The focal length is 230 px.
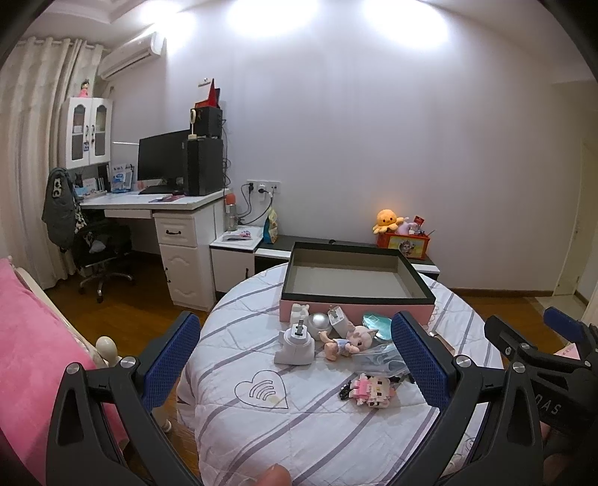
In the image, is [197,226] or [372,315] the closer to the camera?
[372,315]

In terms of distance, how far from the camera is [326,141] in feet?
4.693

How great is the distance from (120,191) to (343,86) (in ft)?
7.021

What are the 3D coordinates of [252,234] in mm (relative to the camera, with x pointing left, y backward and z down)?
(280, -1564, -81)

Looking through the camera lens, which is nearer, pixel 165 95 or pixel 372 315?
pixel 372 315

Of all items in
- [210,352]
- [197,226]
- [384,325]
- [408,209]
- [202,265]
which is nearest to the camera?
[210,352]

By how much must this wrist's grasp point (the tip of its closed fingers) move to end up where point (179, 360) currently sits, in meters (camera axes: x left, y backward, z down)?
(0.049, 0.049, 0.014)

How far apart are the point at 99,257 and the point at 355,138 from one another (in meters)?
2.074

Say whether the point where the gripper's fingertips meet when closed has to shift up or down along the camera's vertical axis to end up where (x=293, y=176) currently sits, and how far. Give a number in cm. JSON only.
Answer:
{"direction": "up", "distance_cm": 52.2}

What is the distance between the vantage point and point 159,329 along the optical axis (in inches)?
47.52

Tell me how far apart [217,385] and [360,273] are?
41.7cm

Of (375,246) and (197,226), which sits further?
(375,246)

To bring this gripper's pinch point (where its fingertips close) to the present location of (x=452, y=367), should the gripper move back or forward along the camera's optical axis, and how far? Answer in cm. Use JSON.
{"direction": "back", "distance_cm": 7.1}

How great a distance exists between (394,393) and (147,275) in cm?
210.3

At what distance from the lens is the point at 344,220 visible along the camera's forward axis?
5.278ft

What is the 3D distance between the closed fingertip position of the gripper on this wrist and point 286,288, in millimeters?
290

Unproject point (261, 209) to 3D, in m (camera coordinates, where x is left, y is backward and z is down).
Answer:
(0.238, -1.656, -0.268)

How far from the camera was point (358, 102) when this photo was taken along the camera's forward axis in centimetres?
129.4

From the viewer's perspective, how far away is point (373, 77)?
1206mm

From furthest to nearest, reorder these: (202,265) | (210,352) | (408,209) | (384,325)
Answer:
(408,209), (202,265), (384,325), (210,352)

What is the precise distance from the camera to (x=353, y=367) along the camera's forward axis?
29.1cm

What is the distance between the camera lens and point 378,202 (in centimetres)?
152.5

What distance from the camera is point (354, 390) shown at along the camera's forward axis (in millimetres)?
232

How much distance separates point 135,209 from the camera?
1209mm

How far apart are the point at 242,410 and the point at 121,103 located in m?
2.646

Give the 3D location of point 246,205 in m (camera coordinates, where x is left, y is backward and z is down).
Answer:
(0.346, -1.661, -0.305)

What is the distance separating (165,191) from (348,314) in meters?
1.598
